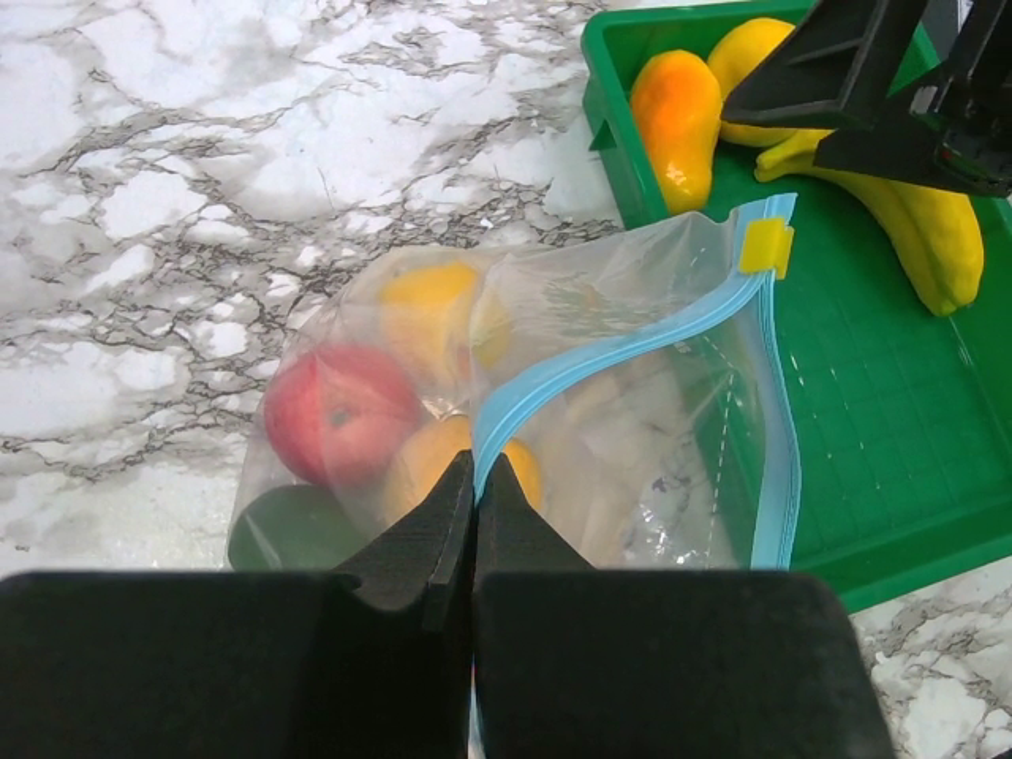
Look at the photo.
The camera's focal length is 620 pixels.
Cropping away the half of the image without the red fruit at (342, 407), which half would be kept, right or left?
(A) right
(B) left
B
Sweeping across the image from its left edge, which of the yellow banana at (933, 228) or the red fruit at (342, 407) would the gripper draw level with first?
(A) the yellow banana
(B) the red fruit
B
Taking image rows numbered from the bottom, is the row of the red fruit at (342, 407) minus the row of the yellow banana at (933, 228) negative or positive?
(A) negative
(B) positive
A
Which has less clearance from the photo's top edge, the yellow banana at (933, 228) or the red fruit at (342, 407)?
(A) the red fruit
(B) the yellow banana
B
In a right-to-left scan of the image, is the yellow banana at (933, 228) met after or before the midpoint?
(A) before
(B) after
A
